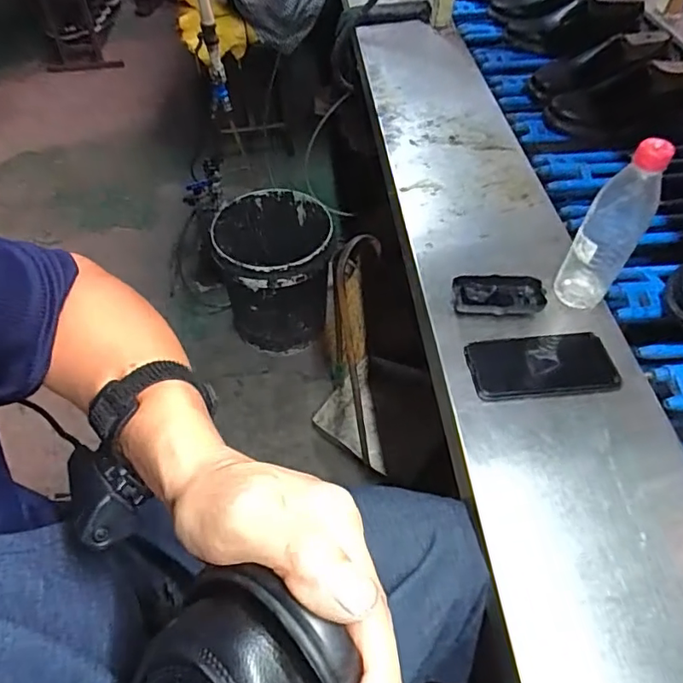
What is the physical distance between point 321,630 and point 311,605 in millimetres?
11

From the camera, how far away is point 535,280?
72.7 cm

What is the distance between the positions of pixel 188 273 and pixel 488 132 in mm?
1094

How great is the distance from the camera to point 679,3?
1334 mm

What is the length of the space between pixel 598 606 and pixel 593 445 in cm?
16.2

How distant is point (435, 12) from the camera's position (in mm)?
1248

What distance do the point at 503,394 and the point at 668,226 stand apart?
482 mm

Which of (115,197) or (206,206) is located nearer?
(206,206)

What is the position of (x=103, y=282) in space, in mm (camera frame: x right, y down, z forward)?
(-171, -43, 371)

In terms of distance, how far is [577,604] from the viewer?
51.8 cm

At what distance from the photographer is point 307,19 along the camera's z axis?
1.727 meters

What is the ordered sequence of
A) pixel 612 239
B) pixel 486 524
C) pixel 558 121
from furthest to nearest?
pixel 558 121 > pixel 612 239 > pixel 486 524

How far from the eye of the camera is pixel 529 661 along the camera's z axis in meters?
0.495

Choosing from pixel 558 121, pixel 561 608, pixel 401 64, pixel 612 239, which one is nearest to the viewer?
pixel 561 608

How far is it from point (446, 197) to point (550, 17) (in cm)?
70.8

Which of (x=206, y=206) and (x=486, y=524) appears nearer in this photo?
(x=486, y=524)

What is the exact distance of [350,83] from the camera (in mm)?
1293

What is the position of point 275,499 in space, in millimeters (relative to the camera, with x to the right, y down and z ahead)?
(-27, 64, 221)

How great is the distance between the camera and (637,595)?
0.522 metres

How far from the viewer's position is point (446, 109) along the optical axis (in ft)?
3.353

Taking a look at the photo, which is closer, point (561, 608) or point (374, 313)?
point (561, 608)

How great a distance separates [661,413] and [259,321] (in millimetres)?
987

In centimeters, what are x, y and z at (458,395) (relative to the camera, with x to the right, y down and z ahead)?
(13.2, 6.0, 64.1)
